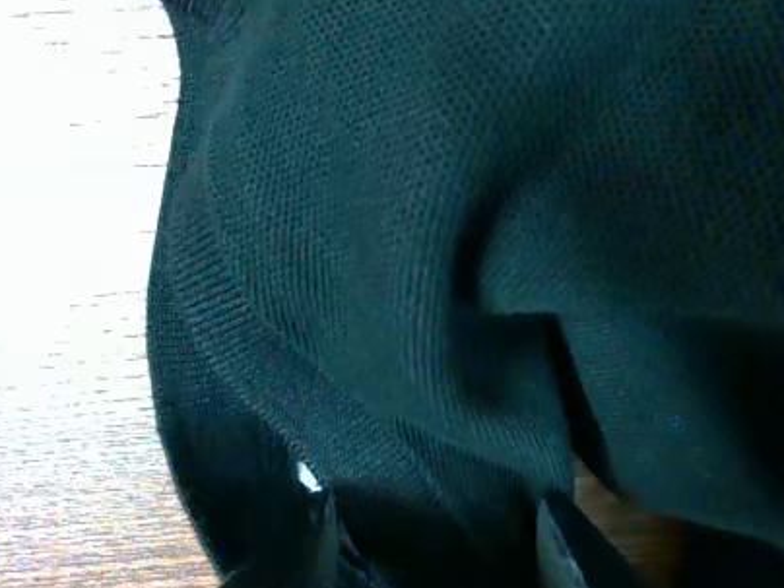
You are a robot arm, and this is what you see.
Where's the garment at x=612, y=204 relative to the claw, left or right? Reply in plain English. Answer: The lateral correction needed for the garment at x=612, y=204 is to the right.
